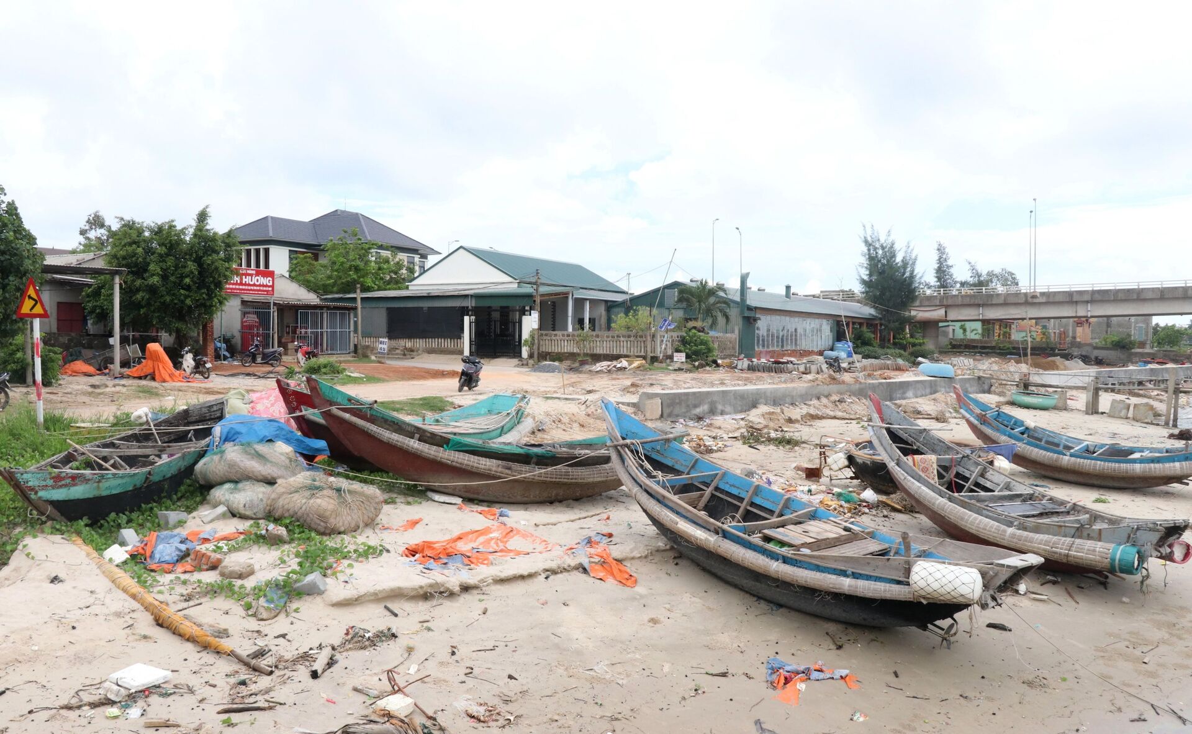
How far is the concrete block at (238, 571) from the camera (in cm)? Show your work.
Endpoints: (218, 569), (254, 570)
Actual size ≈ 31.1 cm
Size in pixels = √((254 - 218)² + (570 - 569)²) = 36 px
Focal length ≈ 750 px
Distance = focal length × actual size / size in pixels = 750 × 31.1 / 36 = 647.9 cm
